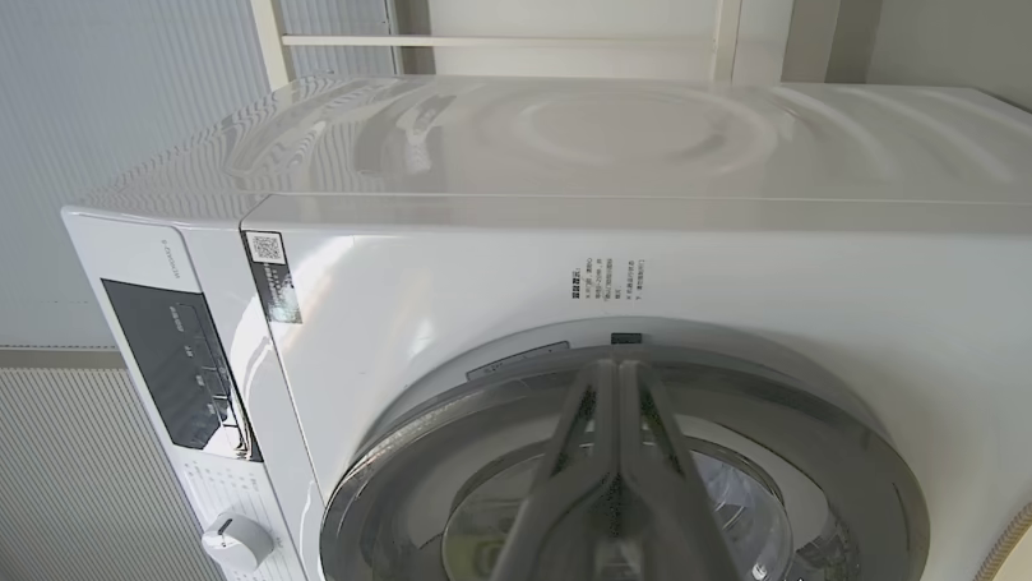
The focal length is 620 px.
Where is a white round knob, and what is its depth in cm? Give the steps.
Position in the image: (239, 542)
Opposite edges: (212, 524), (262, 561)
Apparent span = √((262 - 212)² + (561 - 524)²) = 62 px
Real span ≈ 5.0 cm
Depth = focal length · real span / apparent span = 620 · 5.0 / 62 = 50.0 cm
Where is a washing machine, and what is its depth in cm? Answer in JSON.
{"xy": [925, 299], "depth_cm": 40.0}
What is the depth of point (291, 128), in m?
0.500
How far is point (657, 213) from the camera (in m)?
0.388
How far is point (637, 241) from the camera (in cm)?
37.5
